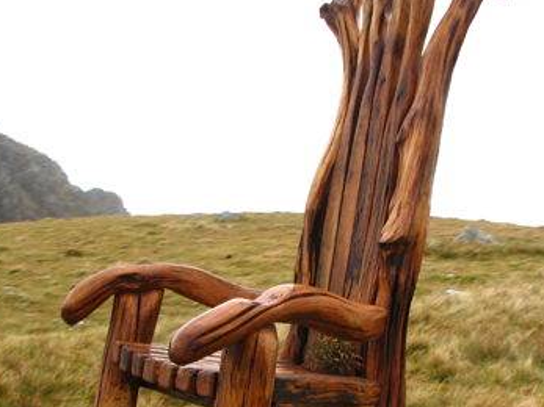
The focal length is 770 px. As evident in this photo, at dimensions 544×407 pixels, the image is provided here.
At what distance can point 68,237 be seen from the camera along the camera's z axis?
21693 millimetres

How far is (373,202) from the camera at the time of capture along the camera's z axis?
11.3 feet

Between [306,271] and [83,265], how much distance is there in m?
14.0

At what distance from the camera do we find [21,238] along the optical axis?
21.5 m

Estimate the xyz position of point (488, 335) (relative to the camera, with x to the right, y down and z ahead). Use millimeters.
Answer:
(2058, 1258, 7185)

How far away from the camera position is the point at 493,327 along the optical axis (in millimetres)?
7522

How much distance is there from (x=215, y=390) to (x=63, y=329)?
7563 mm

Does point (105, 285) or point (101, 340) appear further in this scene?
point (101, 340)

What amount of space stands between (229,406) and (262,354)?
0.20 meters

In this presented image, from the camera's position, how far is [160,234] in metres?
22.5

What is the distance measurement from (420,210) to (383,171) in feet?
1.29

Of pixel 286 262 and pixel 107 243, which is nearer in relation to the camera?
pixel 286 262

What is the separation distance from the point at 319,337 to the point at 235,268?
12.6m

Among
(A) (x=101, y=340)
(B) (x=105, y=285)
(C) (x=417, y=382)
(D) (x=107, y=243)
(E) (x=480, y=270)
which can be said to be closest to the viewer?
(B) (x=105, y=285)

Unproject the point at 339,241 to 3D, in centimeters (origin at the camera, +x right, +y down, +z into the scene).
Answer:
(31, 18, 356)

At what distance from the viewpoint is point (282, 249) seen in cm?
1836

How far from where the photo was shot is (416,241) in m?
3.08

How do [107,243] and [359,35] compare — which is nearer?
[359,35]

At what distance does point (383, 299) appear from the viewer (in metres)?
3.04

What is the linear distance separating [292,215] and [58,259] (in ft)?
35.5

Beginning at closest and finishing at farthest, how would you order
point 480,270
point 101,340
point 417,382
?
point 417,382, point 101,340, point 480,270

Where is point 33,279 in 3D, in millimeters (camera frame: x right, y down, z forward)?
(-4678, 1498, 15010)

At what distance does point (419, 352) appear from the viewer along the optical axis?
268 inches
